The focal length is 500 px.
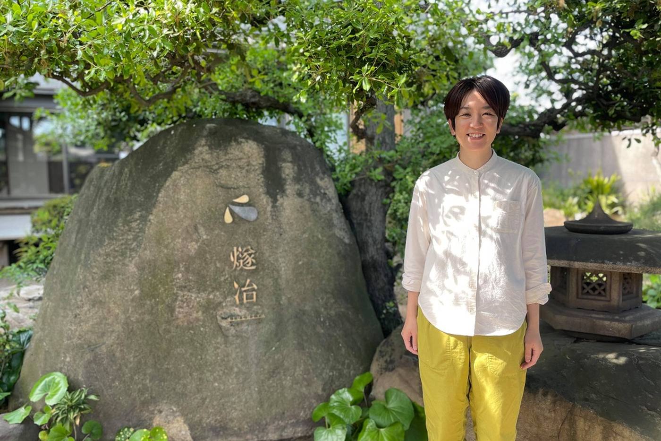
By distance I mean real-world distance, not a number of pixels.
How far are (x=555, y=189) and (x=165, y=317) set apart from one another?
11192 mm

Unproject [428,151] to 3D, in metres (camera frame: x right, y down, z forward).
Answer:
(0.81, -0.57, 4.20)

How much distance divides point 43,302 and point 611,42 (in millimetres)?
4427

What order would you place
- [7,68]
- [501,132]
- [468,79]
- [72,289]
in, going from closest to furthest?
[468,79] < [7,68] < [72,289] < [501,132]

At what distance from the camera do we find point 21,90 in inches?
170

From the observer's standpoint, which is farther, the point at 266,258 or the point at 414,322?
the point at 266,258

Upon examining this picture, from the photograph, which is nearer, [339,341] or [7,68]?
[7,68]

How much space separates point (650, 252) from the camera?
9.35 ft

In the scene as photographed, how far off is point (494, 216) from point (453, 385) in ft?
2.47

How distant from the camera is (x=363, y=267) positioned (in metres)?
4.21

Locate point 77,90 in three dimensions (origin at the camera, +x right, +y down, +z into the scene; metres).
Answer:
(-1.64, -0.84, 3.27)

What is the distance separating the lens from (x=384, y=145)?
4316 millimetres

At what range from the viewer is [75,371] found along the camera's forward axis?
3281 millimetres

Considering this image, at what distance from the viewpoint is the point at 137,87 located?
3.86 metres

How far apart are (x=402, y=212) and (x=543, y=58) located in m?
1.54

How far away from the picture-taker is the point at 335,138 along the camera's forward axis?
4.64 m

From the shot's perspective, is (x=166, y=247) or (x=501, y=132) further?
(x=501, y=132)

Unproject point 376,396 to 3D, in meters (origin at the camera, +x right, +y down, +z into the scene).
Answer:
(0.32, 1.23, 3.52)

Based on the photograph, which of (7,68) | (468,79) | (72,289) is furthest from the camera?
(72,289)

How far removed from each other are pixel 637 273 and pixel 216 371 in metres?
2.94

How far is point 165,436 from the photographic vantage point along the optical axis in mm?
3164

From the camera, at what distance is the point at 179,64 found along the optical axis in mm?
3314

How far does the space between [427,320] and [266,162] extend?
6.17ft
